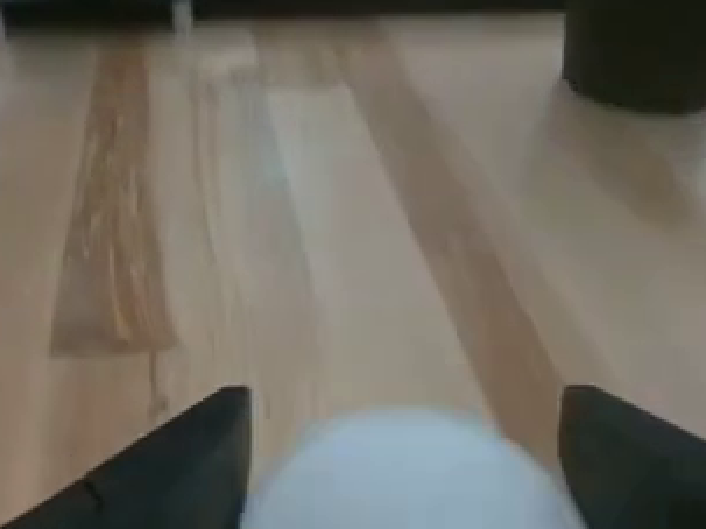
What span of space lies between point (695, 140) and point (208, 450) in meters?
0.351

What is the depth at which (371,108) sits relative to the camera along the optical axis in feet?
1.246

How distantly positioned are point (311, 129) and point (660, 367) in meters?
0.191

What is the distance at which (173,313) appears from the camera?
25.1cm

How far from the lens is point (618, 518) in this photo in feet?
0.289

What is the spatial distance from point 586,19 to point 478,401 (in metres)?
0.237

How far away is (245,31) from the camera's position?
45.4cm

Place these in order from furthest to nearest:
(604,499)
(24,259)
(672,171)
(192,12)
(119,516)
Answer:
(192,12), (672,171), (24,259), (604,499), (119,516)

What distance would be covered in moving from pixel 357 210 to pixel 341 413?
0.355ft

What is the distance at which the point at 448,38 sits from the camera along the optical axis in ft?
1.508

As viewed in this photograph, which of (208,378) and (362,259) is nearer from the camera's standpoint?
(208,378)

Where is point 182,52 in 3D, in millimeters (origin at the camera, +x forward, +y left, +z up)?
(424, 95, 118)

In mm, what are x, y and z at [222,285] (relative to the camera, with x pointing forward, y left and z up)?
(265, 46, -7)

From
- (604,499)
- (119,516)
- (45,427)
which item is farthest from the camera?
(45,427)

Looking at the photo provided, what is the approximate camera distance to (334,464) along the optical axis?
0.092m

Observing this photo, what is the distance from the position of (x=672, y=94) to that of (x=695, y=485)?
34.9cm

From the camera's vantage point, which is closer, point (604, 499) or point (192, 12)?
point (604, 499)

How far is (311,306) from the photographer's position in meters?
0.258

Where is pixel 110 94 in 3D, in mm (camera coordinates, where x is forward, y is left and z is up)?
(380, 122, 85)

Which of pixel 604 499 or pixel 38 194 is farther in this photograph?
pixel 38 194

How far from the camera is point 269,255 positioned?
0.919ft

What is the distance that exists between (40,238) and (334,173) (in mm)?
122

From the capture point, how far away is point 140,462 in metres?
0.078
